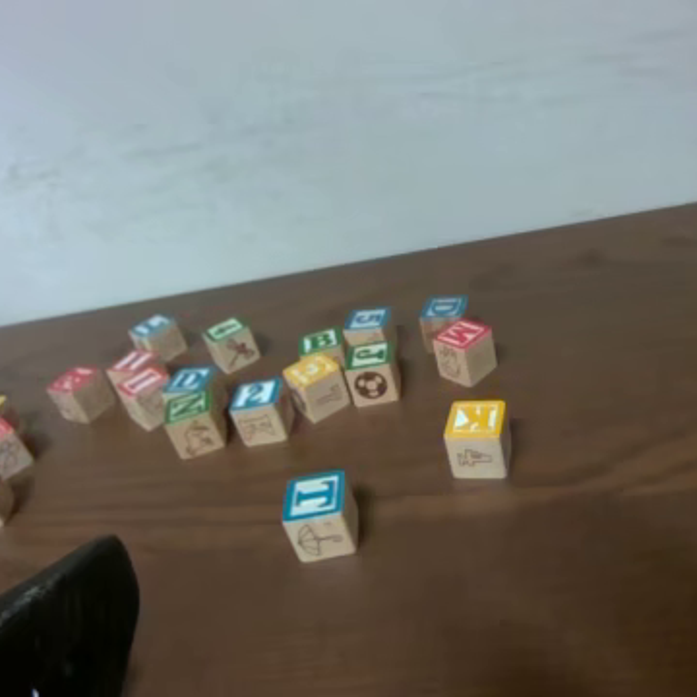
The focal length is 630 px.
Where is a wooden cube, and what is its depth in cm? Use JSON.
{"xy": [318, 506], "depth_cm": 30.4}
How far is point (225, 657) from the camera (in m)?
0.279
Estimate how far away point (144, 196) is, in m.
0.588
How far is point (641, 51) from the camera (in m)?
0.512
